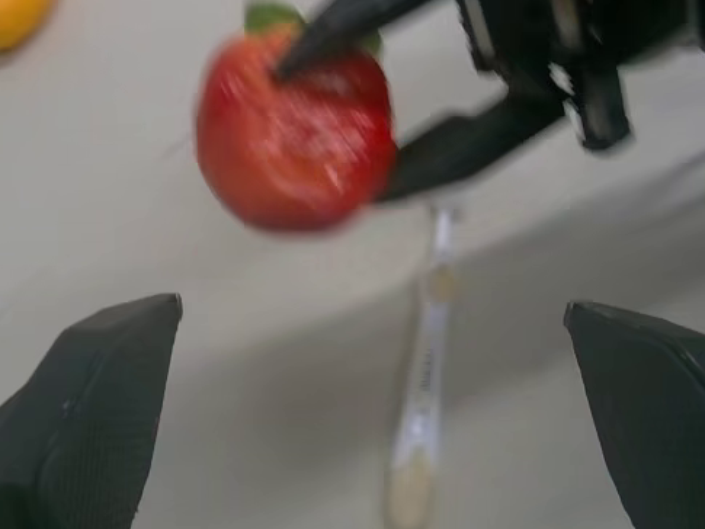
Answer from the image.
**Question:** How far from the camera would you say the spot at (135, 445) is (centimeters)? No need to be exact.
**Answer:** 8 centimeters

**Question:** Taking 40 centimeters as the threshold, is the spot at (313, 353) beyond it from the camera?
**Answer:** no

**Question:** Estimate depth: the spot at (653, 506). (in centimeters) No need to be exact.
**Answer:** 7 centimeters

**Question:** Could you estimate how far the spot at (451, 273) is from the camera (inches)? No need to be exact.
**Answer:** 10 inches

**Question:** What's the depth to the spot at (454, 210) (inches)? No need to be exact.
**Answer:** 11 inches

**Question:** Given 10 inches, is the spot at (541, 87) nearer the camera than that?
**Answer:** yes

